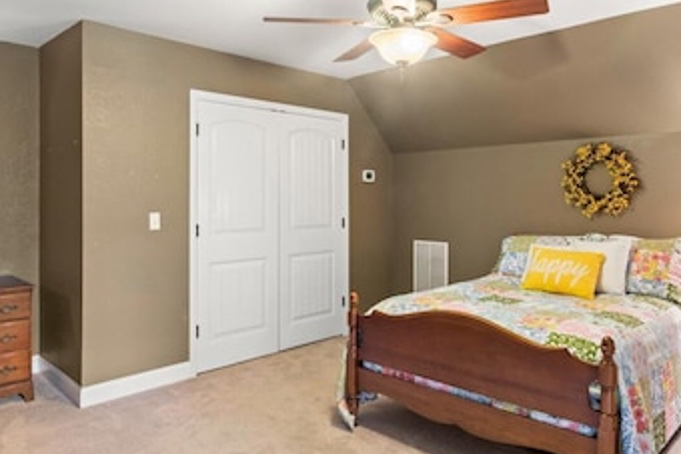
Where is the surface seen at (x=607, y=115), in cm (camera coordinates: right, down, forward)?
(199, -84, 398)

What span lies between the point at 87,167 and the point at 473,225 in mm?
3289

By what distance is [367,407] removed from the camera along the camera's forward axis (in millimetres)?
3553

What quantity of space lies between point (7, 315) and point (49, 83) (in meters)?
1.65

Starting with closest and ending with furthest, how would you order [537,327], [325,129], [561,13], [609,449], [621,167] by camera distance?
1. [609,449]
2. [537,327]
3. [561,13]
4. [621,167]
5. [325,129]

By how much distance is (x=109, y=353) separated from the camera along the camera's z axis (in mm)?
3684

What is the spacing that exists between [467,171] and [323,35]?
2102mm

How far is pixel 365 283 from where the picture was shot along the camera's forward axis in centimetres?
550

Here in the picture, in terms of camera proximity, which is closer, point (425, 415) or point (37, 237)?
point (425, 415)

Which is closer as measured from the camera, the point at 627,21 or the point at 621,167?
the point at 627,21

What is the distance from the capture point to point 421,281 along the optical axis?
556cm

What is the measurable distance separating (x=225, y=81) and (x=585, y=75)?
2.64 metres

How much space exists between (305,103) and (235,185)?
1015mm

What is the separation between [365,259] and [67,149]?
2871 mm

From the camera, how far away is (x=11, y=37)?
3836 mm

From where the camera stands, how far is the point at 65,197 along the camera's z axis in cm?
375

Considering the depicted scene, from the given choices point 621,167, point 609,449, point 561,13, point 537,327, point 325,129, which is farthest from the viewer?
point 325,129

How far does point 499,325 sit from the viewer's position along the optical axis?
2.65 m

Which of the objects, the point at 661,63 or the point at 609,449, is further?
the point at 661,63

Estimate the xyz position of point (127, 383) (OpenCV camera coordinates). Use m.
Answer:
(-1.42, 1.04, 3.76)

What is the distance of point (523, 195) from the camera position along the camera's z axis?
4718 millimetres

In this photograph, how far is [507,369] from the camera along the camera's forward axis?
2578 millimetres

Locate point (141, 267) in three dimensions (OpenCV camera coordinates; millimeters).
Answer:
(-1363, 266, 3809)
